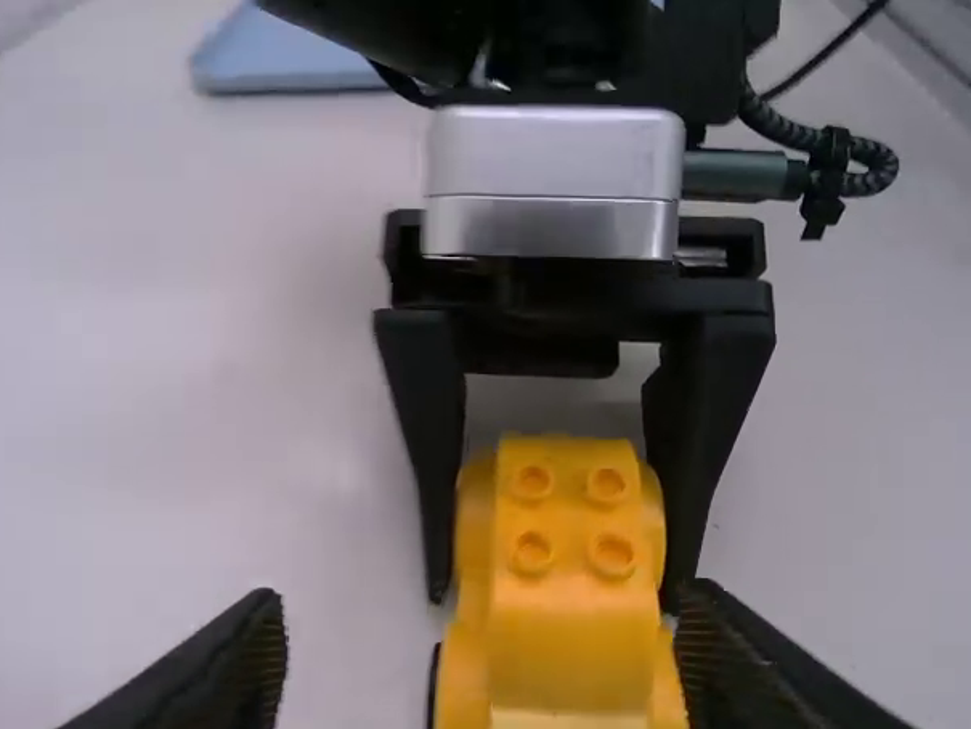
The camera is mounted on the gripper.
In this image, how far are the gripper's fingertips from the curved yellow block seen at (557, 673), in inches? 1.4 inches.
